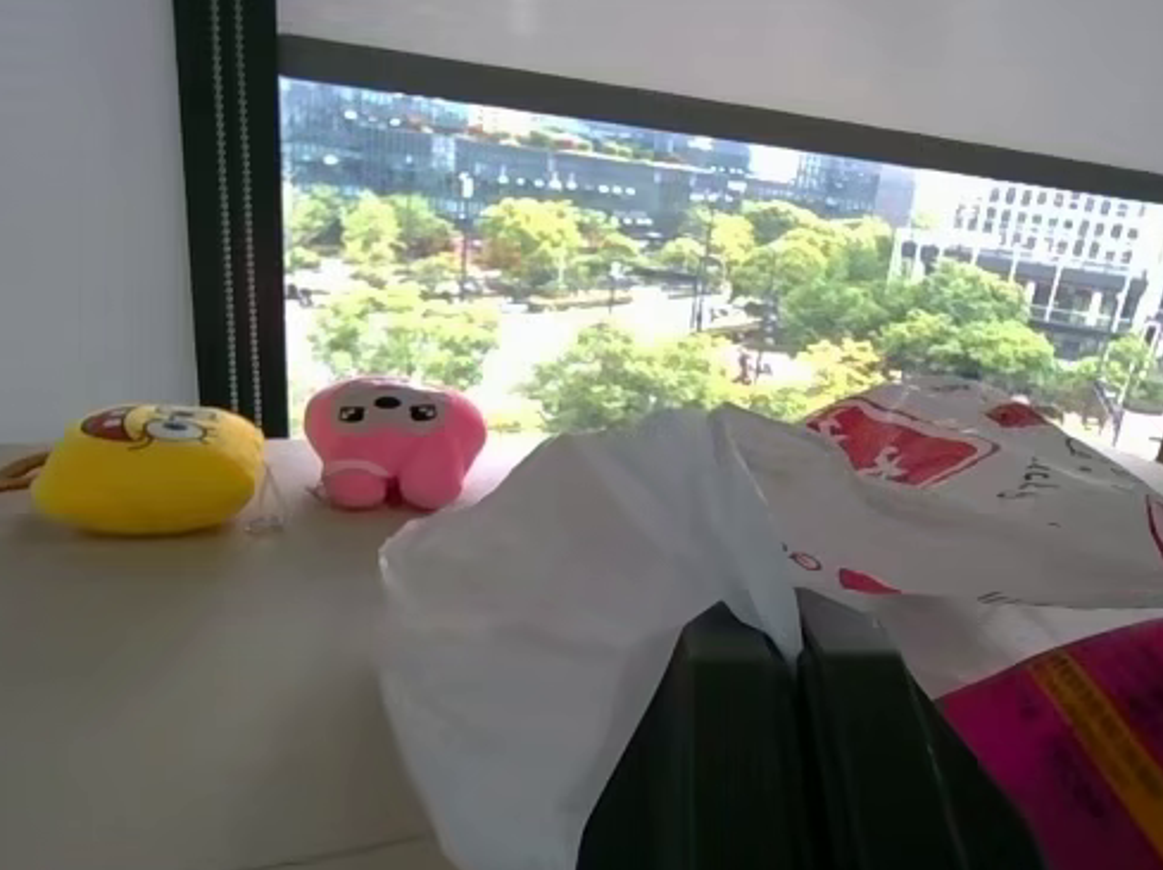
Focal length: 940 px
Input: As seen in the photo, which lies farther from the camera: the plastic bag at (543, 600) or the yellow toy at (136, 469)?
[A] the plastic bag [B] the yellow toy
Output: B
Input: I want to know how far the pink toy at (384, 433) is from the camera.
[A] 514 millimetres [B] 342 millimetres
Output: A
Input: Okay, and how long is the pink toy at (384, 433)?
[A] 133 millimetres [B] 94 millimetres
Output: B
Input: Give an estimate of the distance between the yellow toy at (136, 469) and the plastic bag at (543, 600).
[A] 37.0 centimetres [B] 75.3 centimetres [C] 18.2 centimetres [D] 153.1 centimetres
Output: A
